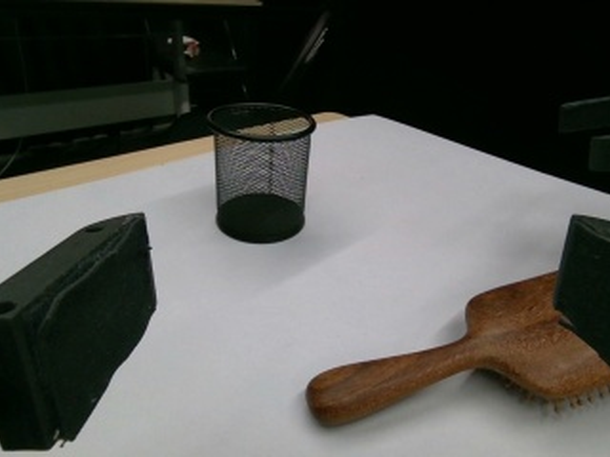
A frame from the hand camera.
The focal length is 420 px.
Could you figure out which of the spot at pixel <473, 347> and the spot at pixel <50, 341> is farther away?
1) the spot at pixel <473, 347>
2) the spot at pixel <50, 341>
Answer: 1) the spot at pixel <473, 347>
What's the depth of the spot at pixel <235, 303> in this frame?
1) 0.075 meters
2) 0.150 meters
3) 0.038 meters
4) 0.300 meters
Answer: 4) 0.300 meters
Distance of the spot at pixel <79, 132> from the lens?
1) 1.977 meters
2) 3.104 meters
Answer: 1) 1.977 meters
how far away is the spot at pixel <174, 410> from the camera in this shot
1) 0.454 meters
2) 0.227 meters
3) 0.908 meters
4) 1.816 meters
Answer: 2) 0.227 meters
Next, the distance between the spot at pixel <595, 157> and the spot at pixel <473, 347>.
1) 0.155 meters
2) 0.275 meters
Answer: 1) 0.155 meters
